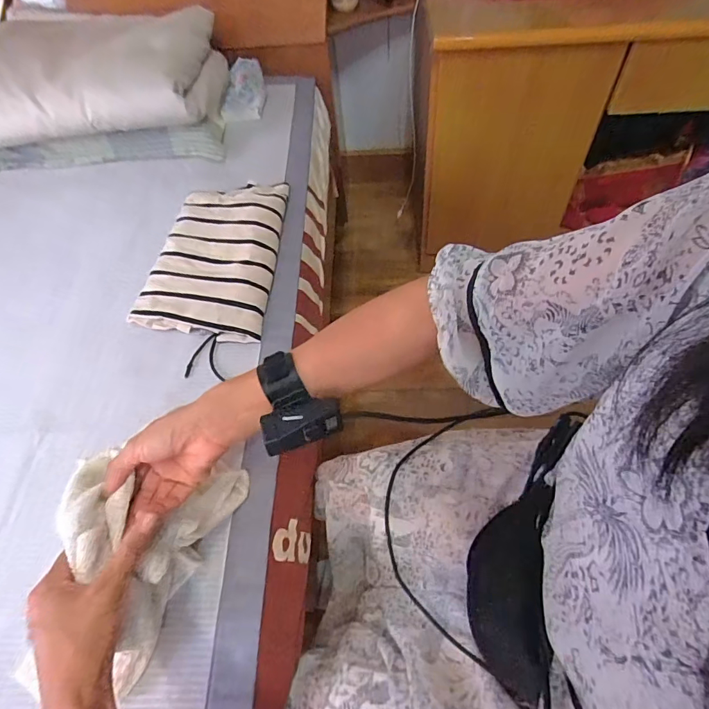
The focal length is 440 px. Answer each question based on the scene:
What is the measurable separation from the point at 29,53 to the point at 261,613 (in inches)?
43.10

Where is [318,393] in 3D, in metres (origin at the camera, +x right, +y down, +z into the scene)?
(-0.032, 0.035, 0.412)

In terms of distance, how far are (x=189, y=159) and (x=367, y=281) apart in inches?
25.27

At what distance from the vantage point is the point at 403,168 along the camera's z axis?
153.5 cm

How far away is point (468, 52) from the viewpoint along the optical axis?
33.25 inches

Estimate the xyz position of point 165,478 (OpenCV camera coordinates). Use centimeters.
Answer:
(-18.8, 12.2, 45.4)

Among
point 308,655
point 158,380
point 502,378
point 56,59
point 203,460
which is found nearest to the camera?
point 502,378

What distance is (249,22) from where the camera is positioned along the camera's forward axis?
106.4 centimetres

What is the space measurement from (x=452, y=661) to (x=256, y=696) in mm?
217

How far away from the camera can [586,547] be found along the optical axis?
11.92 inches

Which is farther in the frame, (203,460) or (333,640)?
(333,640)

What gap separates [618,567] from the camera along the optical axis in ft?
0.884

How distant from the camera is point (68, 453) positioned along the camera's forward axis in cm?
63.5

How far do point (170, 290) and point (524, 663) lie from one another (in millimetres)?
669

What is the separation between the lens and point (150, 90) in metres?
0.820

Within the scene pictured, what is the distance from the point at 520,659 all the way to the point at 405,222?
1.326 metres

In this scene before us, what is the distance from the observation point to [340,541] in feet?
2.245

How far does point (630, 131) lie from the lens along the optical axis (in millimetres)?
1079

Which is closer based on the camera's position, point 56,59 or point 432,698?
point 432,698

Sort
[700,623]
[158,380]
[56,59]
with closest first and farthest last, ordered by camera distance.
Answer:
1. [700,623]
2. [158,380]
3. [56,59]

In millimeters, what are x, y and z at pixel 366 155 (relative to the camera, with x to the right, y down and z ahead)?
(44, -709, 1511)

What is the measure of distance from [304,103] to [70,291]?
2.245ft

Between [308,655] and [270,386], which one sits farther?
[308,655]
